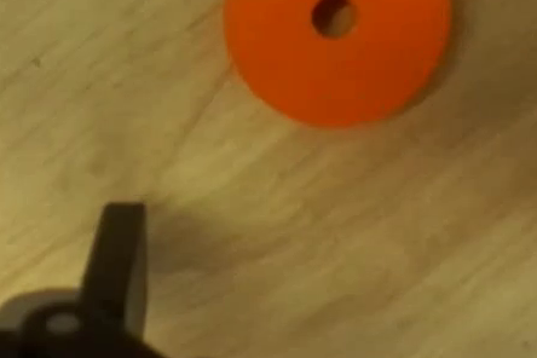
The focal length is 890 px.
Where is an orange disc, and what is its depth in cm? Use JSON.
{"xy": [336, 11], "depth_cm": 15.5}
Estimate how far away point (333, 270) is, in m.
0.164
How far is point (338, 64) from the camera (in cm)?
15.2
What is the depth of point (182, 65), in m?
0.159
